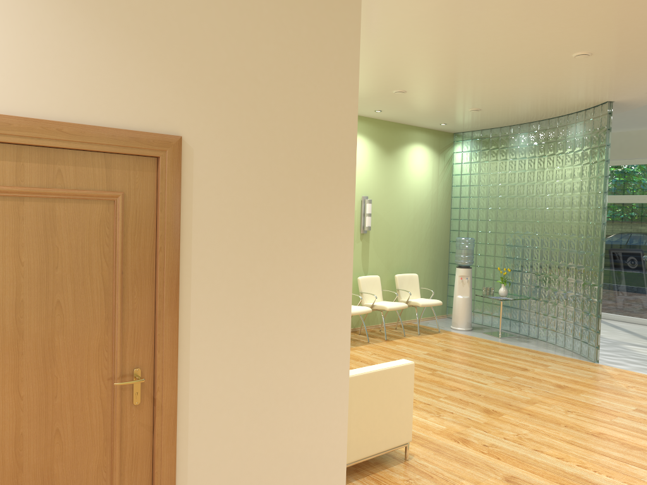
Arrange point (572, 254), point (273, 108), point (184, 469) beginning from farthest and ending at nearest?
point (572, 254) → point (273, 108) → point (184, 469)

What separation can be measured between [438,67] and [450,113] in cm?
259

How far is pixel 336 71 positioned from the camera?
2.95 metres

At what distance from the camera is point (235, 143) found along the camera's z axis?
2587 mm

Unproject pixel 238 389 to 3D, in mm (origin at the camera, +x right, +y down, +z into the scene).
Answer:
(-405, 703, 2670)

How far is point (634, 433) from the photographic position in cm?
484

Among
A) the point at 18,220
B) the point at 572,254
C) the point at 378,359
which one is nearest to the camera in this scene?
the point at 18,220

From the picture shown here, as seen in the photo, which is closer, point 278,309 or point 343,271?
point 278,309

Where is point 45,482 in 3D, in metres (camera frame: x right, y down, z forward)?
(-1.07, 0.92, 2.15)

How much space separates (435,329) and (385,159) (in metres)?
2.88

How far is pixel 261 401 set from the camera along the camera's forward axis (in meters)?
2.76

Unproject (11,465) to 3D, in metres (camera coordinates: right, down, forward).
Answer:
(-1.15, 0.82, 2.07)

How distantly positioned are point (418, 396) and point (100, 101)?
4.45m

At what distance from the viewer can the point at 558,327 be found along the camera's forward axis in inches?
321

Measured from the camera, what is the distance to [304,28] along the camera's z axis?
280 cm

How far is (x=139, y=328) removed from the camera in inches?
92.6

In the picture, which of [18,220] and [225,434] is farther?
[225,434]

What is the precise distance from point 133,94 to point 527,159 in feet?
25.2

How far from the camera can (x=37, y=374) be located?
83.0 inches

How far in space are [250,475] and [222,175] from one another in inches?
57.5

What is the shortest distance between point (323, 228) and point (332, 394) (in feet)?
2.97

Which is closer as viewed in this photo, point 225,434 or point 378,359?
point 225,434

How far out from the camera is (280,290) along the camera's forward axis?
2796 mm
